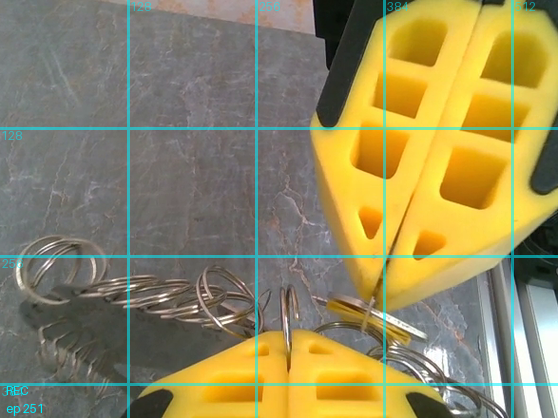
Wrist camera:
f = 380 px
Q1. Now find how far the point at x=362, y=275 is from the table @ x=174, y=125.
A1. 36 cm

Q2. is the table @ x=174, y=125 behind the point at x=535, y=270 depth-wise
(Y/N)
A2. Y

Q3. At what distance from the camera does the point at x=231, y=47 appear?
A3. 50 cm

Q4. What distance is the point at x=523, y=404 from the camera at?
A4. 24 cm

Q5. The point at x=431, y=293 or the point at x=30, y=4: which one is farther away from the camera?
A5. the point at x=30, y=4

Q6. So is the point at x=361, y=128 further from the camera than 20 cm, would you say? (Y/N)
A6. N

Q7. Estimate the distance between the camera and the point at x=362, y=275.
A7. 7 cm

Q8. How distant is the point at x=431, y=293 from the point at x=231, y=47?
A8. 49 cm

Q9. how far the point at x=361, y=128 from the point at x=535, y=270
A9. 29 cm

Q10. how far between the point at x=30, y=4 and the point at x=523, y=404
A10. 75 cm

